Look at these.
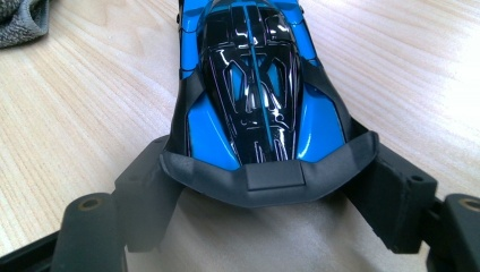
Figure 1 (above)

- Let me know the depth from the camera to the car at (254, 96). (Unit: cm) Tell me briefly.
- Roughly 7.8cm from the viewpoint.
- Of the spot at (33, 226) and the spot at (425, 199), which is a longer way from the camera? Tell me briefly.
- My answer is the spot at (33, 226).
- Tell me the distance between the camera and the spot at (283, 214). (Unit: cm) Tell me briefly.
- 9.9cm or so.
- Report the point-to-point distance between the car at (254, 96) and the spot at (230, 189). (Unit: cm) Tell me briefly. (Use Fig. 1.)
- That's roughly 3.1cm.
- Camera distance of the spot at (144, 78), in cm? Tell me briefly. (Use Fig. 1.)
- Estimated at 13.6cm.
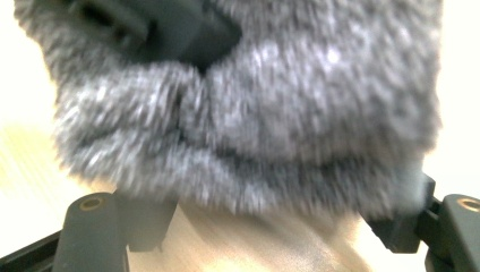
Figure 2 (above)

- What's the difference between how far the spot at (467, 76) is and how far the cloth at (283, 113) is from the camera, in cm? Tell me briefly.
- The spot at (467, 76) sits 8.5cm further back.
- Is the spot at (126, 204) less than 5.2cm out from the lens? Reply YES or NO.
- NO
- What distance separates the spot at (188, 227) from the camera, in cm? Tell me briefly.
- It's 9.7cm away.
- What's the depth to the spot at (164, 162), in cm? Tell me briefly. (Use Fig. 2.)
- Around 5.0cm.
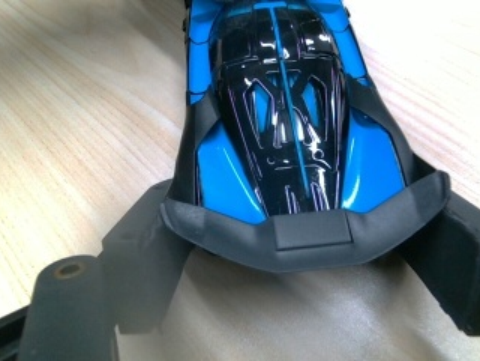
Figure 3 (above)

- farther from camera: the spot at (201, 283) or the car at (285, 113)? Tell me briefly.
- The spot at (201, 283) lies farther out.
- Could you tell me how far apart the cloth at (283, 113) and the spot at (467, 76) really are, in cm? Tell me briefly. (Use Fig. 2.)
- Looks like 14.8cm.
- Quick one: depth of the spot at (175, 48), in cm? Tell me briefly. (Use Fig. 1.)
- About 14.8cm from the camera.
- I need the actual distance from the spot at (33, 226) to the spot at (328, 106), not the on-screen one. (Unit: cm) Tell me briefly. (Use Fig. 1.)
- About 12.1cm.
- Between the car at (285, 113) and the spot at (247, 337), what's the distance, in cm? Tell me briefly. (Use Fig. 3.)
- Straight line: 6.3cm.
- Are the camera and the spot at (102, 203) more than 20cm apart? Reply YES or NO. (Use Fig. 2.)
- NO
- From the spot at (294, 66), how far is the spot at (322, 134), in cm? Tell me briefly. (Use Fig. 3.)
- ~2.0cm
